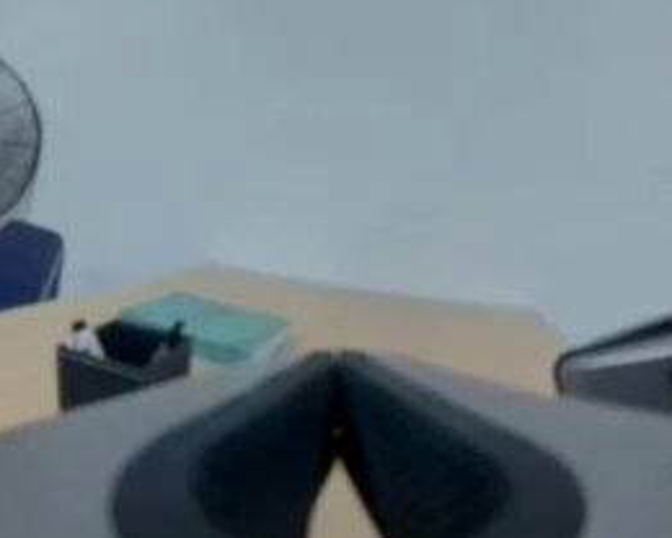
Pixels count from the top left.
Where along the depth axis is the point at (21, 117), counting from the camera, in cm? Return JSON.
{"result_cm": 133.9}

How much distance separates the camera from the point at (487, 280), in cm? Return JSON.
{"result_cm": 110.8}

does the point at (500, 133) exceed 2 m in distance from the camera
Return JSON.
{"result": false}

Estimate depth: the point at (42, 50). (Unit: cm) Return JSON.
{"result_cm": 127.6}

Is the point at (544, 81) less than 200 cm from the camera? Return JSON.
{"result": true}

